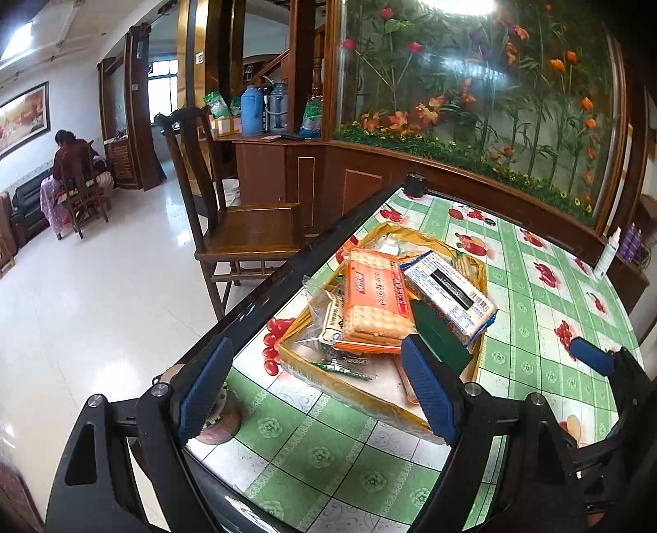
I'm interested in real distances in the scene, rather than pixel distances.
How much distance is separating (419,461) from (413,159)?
1337 millimetres

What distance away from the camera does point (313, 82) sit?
4.362ft

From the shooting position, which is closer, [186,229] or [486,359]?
[486,359]

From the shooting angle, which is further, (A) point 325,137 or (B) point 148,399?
(A) point 325,137

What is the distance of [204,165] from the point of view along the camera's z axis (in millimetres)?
863

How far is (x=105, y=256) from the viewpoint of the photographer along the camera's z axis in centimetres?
165.1

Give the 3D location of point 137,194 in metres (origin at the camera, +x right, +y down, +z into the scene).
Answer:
(-2.475, -1.029, 2.769)

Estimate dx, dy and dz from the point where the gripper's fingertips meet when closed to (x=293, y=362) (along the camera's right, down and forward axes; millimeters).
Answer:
(-20, 49, 87)

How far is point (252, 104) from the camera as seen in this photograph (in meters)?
1.362

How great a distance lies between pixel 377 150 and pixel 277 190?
2.184ft

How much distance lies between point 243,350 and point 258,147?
1479 mm

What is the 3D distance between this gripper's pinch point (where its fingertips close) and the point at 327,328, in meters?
0.088

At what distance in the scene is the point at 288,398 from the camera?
0.217m

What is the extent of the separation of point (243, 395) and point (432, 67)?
59.57 inches

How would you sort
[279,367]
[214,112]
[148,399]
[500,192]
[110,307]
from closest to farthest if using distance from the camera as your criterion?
[148,399]
[279,367]
[500,192]
[110,307]
[214,112]

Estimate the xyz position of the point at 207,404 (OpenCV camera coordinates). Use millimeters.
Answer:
(-39, 49, 76)

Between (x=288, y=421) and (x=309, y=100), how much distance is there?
159.2cm

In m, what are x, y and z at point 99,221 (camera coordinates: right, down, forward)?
(-2.578, -0.567, 2.166)

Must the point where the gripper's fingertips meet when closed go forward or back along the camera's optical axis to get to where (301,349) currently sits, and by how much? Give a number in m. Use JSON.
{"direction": "forward", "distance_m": 0.087}

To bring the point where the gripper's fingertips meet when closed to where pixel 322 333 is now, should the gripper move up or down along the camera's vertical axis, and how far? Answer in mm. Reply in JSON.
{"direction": "down", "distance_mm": 22}

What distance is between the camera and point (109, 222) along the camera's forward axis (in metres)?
2.141

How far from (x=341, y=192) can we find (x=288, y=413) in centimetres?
145.8

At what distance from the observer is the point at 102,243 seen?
180.4 centimetres

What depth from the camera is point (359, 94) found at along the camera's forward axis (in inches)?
47.10

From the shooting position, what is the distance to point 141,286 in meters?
1.397

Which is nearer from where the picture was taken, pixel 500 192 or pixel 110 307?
pixel 500 192

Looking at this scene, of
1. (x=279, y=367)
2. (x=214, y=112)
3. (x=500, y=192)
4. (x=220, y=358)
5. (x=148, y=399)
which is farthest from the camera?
(x=214, y=112)
